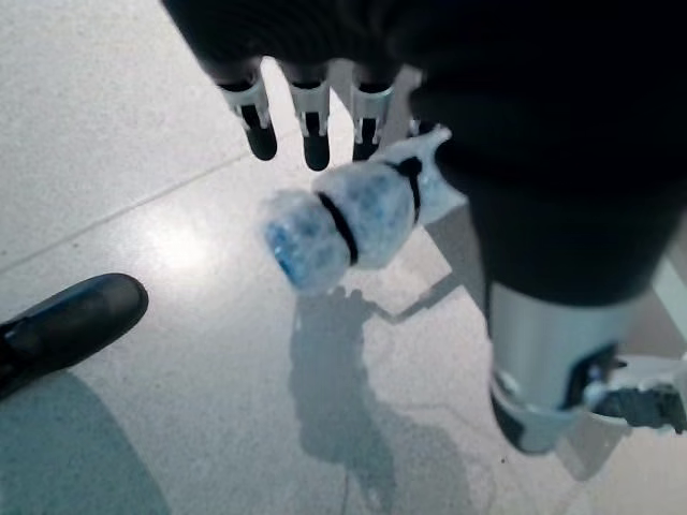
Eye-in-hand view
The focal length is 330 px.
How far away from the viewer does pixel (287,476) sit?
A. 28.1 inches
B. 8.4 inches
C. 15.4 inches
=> C
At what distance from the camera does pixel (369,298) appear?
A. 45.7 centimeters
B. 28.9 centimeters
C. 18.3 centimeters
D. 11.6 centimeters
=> A
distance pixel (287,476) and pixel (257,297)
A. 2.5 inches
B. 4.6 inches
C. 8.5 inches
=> C
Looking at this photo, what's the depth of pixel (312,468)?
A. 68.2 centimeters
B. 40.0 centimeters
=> B
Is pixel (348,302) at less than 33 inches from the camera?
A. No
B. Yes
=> B
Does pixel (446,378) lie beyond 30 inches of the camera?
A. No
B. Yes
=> A
